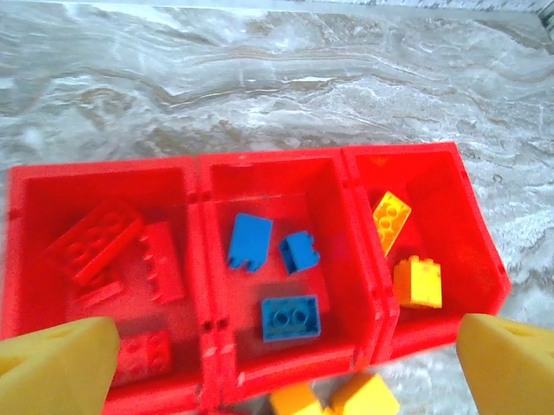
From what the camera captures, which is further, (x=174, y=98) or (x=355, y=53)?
(x=355, y=53)

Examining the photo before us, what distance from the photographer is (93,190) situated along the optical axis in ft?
0.801

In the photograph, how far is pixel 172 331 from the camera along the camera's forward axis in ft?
0.913

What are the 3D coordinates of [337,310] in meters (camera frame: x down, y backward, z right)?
(0.092, -0.302, 0.050)

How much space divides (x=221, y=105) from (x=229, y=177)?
12.2 cm

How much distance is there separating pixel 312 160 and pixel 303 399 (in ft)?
0.621

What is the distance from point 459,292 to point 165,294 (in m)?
0.268

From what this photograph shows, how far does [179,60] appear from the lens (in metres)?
0.374

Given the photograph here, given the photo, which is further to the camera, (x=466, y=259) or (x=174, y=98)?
(x=174, y=98)

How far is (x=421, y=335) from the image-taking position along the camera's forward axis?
282mm

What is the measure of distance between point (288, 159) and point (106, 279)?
17.2 centimetres

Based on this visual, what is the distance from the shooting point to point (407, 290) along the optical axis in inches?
12.31

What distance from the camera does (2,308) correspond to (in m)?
0.196

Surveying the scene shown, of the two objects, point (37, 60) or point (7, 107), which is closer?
point (7, 107)

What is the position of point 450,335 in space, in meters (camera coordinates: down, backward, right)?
(0.112, -0.294, 0.148)

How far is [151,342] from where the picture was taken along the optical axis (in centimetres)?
25.6

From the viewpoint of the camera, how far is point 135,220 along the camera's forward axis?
0.266 metres

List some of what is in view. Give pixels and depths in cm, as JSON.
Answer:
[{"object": "shallow bright red plastic tray", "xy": [268, 156], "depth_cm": 26.8}]
